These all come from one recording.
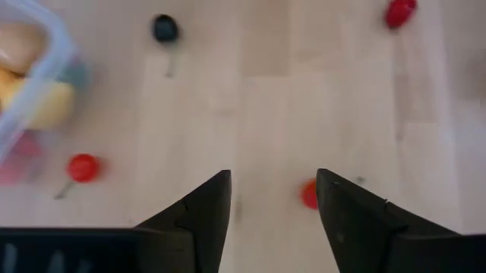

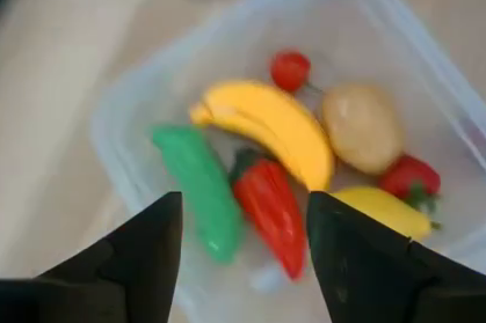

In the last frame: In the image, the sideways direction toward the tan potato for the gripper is right.
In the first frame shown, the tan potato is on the left.
